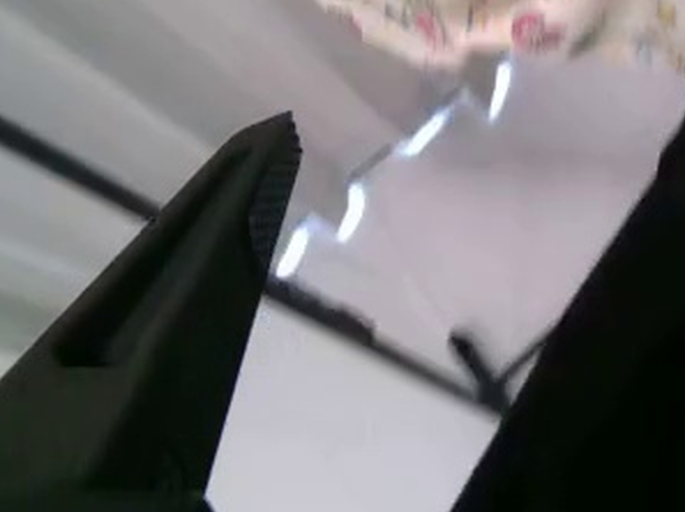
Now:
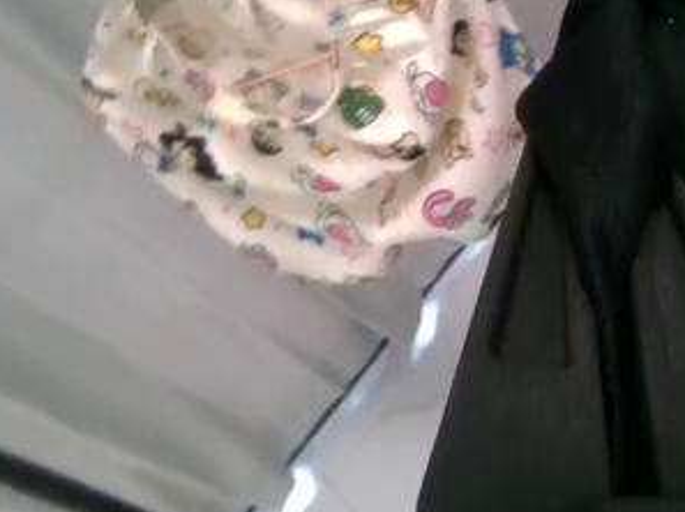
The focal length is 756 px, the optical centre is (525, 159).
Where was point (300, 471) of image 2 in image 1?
[355, 192]
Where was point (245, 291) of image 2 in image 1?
[330, 23]
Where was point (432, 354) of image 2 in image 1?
[501, 118]
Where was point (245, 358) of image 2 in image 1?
[321, 84]
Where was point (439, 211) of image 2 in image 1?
[527, 34]
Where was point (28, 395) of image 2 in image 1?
[125, 77]
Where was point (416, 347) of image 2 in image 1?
[492, 109]
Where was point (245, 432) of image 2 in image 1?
[312, 149]
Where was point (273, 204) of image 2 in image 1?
out of view
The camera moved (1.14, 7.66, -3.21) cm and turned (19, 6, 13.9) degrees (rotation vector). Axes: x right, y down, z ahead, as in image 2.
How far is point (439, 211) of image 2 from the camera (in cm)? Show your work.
Match in image 1: (527, 34)
Lens distortion: small
Without the rotation = (527, 34) rotated by (-19, -6, -13.9) degrees = (448, 298)
Shift in y = 298 - 211 = 87 px
Pixels from centre = 298 - 159 = 139 px
Depth = (focal length · move down - pixels from centre · move ahead) / shift = (756 · 7.66 - 139 · (-3.21)) / 87 = (5790.96 - (-446.19)) / 87 = 6237.15 / 87 = 71.7 cm
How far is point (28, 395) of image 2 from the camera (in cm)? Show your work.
Match in image 1: (125, 77)
Lens distortion: too large to triangulate
Estimated depth ≈ 119.4 cm
